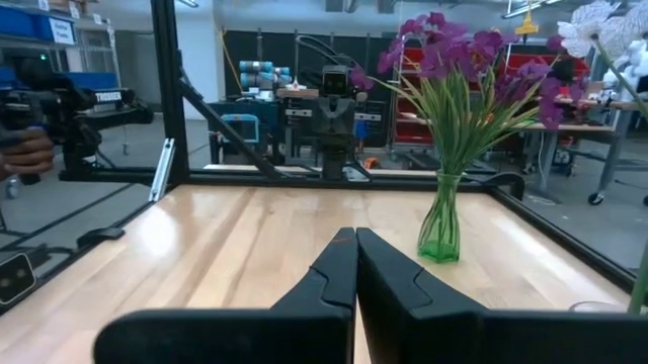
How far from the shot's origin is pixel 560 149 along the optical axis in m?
3.62

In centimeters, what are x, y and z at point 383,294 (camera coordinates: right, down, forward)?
(1.3, 2.5, 7.3)

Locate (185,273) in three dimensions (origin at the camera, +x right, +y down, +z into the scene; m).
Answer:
(-0.180, 0.116, 0.421)

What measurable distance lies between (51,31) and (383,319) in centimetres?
428.3

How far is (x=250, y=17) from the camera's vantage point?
4603 millimetres

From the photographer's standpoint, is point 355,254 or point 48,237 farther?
point 48,237

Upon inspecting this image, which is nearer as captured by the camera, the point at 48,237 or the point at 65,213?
the point at 48,237

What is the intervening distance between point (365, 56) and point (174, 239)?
4697 millimetres

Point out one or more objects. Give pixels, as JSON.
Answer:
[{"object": "green glass vase", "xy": [440, 228]}]

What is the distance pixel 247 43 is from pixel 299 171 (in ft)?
14.20

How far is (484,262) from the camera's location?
474 mm

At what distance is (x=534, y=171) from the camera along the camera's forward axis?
13.086 feet

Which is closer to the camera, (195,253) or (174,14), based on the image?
(195,253)

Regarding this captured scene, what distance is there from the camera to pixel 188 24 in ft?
15.50

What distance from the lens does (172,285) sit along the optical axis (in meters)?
0.40

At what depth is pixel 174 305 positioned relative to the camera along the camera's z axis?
36.1cm

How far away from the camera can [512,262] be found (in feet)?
1.56

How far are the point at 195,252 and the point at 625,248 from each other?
9.745 feet
